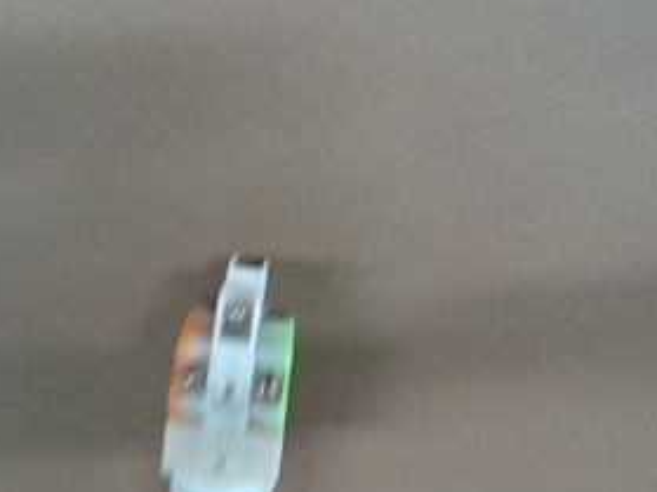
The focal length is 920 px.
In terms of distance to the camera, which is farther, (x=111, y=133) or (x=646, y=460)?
(x=646, y=460)

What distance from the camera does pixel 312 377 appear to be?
26.4cm

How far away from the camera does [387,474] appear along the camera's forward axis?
0.273 metres

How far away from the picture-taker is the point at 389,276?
0.254m

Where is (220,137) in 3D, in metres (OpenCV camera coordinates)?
(-0.029, -0.029, 0.241)

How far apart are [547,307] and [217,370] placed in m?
0.094

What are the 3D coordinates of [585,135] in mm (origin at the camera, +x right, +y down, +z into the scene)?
(68, -30, 243)

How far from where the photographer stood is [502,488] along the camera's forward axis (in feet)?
0.904

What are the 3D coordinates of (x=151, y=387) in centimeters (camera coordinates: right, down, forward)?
(-5.1, 4.0, 26.4)

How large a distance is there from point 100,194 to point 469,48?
0.106 m

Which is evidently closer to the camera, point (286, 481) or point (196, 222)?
point (196, 222)

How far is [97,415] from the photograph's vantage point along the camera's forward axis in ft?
0.874

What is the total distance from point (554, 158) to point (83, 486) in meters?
0.166

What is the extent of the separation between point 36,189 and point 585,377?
16.2cm

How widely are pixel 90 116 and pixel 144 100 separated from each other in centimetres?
1.5

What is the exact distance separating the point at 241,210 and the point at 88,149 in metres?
0.044

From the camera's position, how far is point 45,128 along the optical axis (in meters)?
0.240

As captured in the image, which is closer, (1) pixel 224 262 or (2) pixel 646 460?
(1) pixel 224 262

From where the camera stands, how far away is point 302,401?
266 millimetres

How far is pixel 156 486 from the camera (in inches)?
10.78

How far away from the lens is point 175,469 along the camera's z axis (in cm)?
23.4
